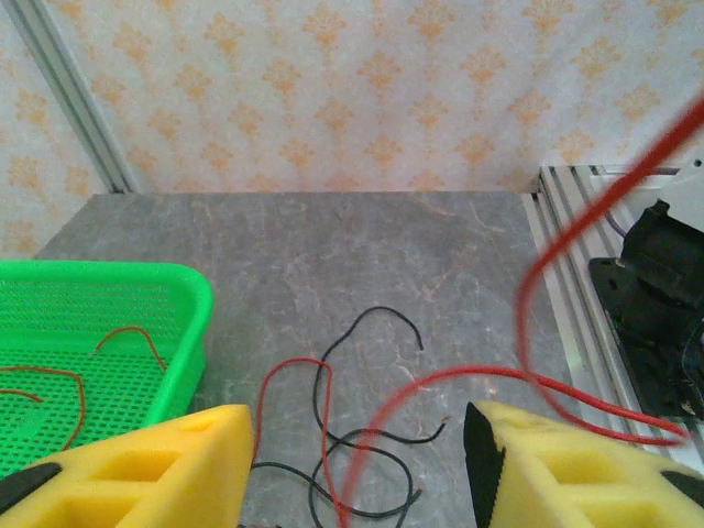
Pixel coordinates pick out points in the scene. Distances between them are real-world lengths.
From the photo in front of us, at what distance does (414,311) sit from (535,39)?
0.390 m

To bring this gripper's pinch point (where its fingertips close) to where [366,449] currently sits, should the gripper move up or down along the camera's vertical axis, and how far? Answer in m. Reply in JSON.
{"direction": "down", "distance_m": 0.125}

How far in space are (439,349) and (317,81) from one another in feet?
1.385

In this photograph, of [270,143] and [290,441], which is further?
[270,143]

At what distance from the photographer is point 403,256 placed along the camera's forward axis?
1.808ft

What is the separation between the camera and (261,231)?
617 mm

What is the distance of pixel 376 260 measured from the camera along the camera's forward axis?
0.550 m

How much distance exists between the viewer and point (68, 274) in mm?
441

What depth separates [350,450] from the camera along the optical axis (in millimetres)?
375

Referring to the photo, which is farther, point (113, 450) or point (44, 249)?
point (44, 249)

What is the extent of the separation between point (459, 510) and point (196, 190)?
0.669 metres

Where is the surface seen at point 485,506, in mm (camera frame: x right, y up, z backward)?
(26, -45, -80)

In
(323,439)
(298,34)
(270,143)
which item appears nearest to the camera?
(323,439)

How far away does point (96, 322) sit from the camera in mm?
473

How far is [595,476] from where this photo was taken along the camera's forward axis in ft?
0.227

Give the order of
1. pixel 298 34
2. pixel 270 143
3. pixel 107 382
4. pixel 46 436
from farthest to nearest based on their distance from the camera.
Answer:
1. pixel 270 143
2. pixel 298 34
3. pixel 107 382
4. pixel 46 436

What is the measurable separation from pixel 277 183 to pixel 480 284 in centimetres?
41.0

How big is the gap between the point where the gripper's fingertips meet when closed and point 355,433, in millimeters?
312

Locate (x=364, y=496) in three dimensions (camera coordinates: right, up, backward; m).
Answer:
(0.014, -0.186, -0.345)

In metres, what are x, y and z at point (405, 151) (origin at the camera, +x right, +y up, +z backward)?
(0.093, 0.180, -0.684)

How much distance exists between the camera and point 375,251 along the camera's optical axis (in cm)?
56.3

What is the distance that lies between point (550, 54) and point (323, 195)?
364mm

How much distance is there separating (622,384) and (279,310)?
35.3cm

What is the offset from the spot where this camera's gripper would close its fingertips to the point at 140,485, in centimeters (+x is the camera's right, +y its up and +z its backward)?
(-3.1, 0.3, 3.3)

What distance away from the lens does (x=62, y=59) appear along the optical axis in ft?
2.071

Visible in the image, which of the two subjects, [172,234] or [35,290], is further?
[172,234]

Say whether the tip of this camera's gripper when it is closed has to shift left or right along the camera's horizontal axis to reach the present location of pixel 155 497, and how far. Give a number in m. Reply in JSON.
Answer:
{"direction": "left", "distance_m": 0.027}
